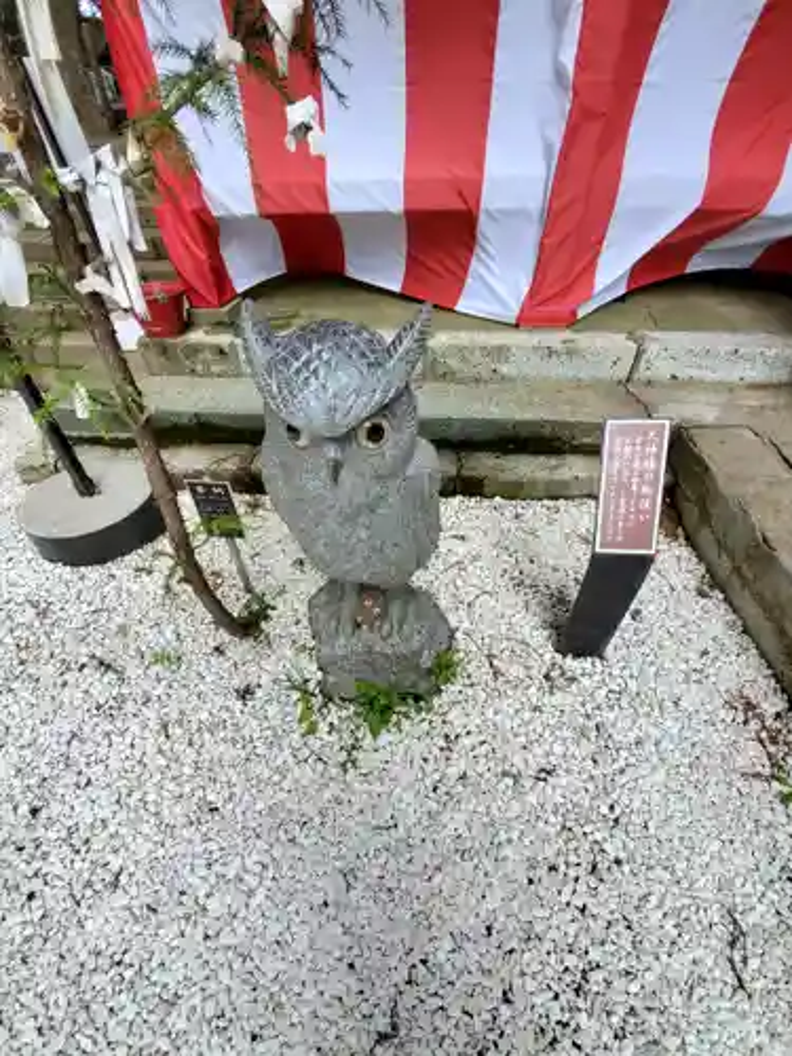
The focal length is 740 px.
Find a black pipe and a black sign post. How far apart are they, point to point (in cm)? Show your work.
Black pipe: at (55, 436), depth ≈ 195.1 cm
Black sign post: at (619, 533), depth ≈ 142.3 cm
Gap across the image ≈ 136.0 cm
Depth gap = 195.1 − 142.3 = 52.8 cm
Distance = √(gap across the image² + depth gap²) = √(136.0² + 52.8²) = 145.9 cm
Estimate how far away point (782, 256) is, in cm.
239.6
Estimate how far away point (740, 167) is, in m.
2.092
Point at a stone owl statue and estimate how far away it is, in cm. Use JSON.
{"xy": [353, 482], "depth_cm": 117.7}
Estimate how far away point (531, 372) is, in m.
2.358
